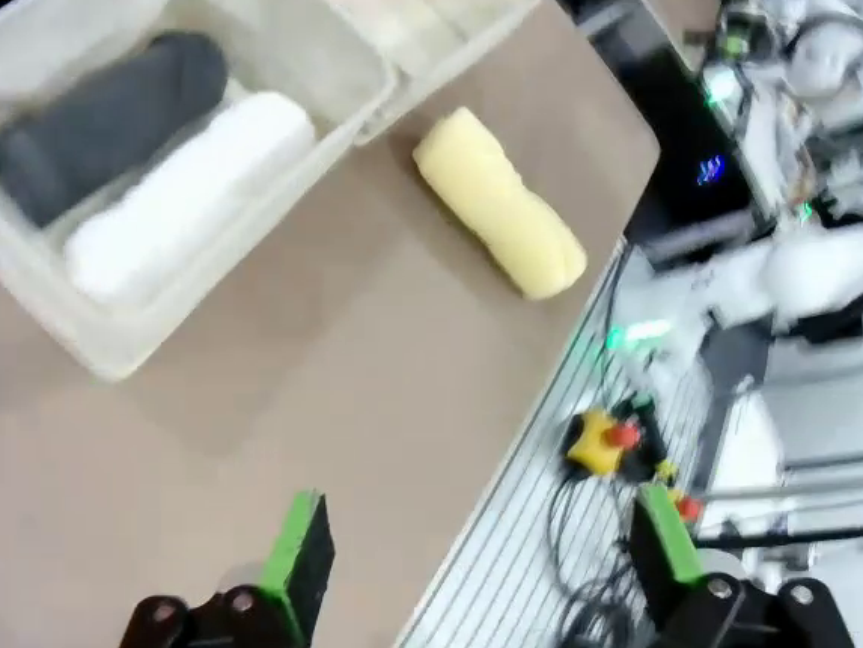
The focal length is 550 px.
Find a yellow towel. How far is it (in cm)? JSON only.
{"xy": [463, 162], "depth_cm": 49.8}
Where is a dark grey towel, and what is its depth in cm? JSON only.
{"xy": [110, 122], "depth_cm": 28.1}
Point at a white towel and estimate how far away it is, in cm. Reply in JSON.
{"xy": [128, 250], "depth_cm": 27.4}
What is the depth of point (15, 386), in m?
0.277
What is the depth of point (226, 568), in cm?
35.2
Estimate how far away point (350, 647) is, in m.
0.399
